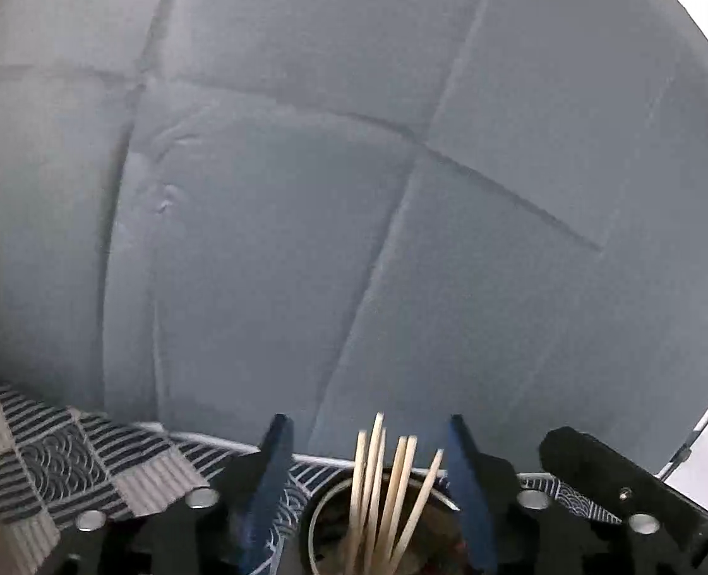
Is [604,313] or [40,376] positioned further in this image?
[604,313]

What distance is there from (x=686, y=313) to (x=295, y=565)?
1.773ft

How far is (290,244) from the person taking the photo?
0.274 m

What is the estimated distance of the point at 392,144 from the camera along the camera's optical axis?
0.253 m

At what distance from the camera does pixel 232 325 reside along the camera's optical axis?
29.6 centimetres

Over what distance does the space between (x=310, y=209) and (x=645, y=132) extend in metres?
0.320

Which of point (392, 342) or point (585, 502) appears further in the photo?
point (585, 502)

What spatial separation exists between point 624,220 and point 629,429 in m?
0.371

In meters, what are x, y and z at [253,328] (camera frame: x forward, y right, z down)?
(0.300, -0.080, 0.031)

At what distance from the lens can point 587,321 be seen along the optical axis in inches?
13.72

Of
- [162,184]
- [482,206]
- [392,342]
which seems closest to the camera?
[162,184]

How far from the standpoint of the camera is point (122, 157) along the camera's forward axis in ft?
0.751

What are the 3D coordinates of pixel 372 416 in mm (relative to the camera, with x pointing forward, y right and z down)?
(361, 18, 124)

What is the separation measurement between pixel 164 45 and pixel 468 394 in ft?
1.305

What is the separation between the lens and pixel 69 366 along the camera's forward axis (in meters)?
0.287

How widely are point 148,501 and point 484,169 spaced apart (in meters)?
0.381

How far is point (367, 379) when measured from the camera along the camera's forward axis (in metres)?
0.338

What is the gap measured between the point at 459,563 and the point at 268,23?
34.7 cm

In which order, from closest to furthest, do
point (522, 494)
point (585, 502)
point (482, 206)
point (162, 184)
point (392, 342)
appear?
point (522, 494), point (162, 184), point (482, 206), point (392, 342), point (585, 502)

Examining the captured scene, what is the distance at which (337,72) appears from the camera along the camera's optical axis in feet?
0.747

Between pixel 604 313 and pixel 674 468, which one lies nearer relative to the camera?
pixel 604 313

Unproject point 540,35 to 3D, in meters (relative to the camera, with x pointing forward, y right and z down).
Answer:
(0.230, 0.141, -0.201)

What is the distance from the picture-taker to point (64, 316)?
0.268 metres
